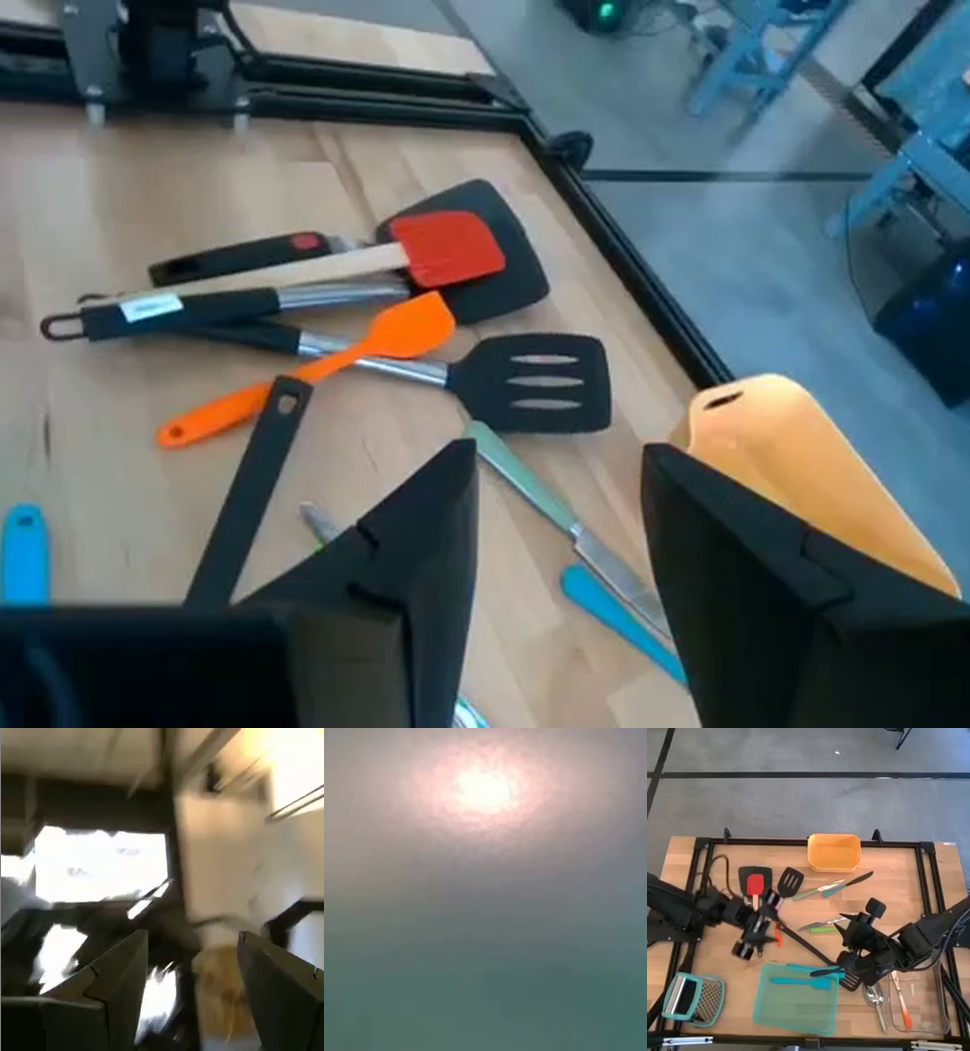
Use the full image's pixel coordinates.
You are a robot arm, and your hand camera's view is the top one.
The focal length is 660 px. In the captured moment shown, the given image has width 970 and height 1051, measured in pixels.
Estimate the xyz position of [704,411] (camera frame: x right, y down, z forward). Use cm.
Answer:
(15.8, 3.4, 46.7)

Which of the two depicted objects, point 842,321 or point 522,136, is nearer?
point 522,136

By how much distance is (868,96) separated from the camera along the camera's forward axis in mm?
3724

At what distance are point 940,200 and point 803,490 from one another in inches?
118.21

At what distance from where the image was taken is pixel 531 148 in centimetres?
72.4

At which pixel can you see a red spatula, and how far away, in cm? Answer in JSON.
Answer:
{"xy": [452, 249], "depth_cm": 52.2}

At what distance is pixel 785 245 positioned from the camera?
273.3 centimetres

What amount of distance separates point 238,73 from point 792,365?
2.063m

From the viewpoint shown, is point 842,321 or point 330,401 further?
point 842,321

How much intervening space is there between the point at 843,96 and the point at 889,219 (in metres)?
1.243

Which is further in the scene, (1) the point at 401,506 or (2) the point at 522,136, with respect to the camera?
(2) the point at 522,136

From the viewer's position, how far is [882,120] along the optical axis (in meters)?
3.694

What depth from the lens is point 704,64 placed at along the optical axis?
3693mm

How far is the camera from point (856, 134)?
3.930 metres

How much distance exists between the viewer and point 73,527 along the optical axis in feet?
1.091

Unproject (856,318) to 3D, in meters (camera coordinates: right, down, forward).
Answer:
(1.485, -0.182, 2.562)

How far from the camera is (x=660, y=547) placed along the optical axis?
0.312 ft

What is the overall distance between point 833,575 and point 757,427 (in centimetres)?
49.4
